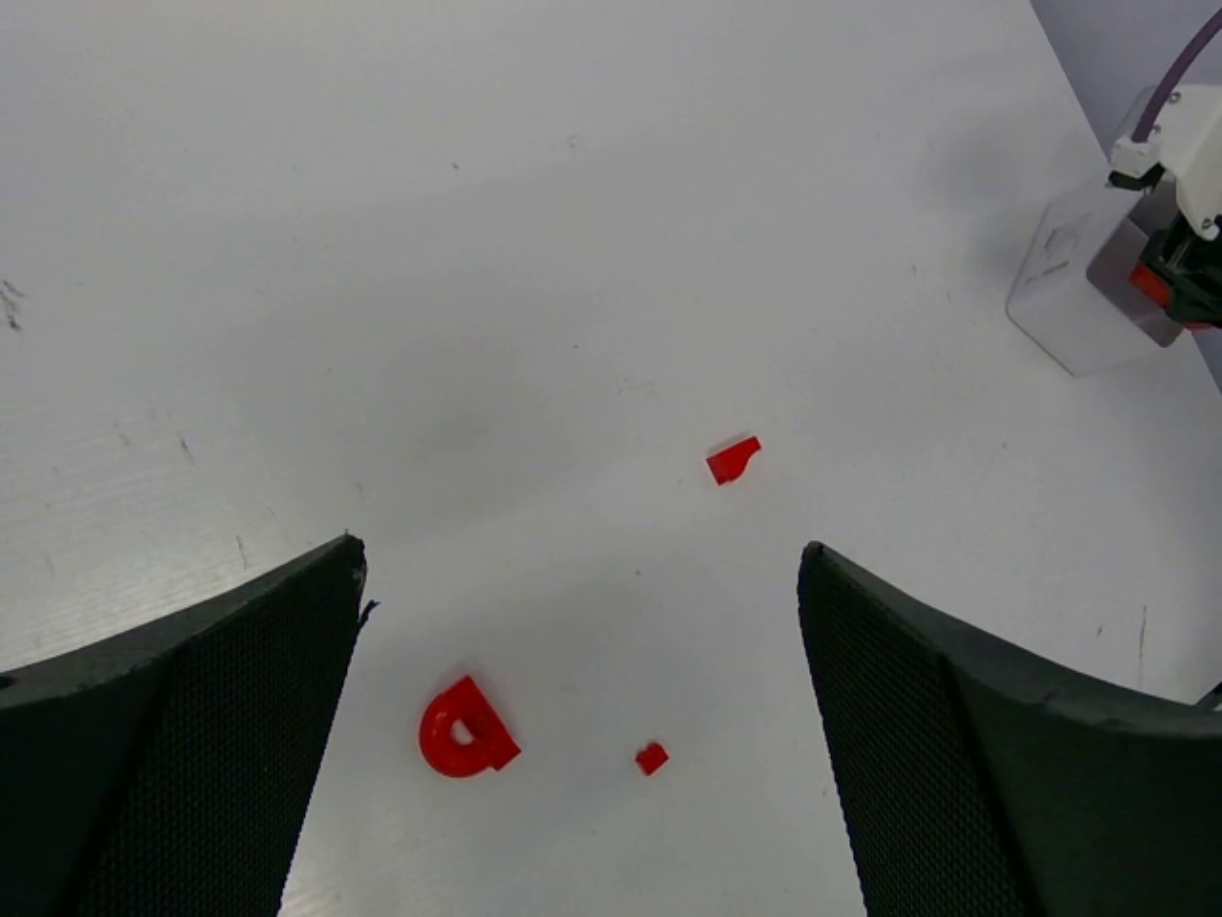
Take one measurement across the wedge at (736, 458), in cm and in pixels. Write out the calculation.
Physical size ≈ 3.7 cm
Opposite edges: (710, 472), (761, 447)
Size in pixels = √((761 - 710)² + (472 - 447)²) = 57 px
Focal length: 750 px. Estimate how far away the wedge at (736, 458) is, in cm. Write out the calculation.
Depth = focal length · physical size / size in pixels = 750 · 3.7 / 57 = 48.7 cm
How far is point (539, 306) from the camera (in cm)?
45.4
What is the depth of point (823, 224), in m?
0.548
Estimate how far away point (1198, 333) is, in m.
0.699
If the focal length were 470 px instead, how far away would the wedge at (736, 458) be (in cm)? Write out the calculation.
Depth = focal length · physical size / size in pixels = 470 · 3.7 / 57 = 30.5 cm
